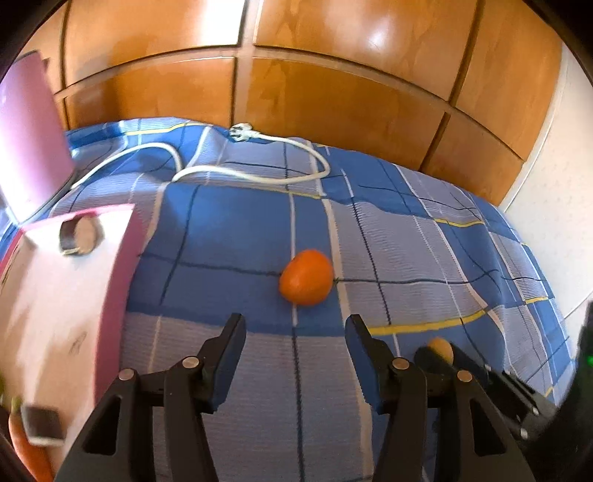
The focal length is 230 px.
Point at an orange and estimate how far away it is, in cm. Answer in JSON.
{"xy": [307, 278], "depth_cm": 14.4}
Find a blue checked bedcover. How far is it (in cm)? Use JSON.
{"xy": [427, 260], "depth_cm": 22.1}
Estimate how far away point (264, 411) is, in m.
0.109
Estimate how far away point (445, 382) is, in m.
0.064
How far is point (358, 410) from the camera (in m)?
0.116
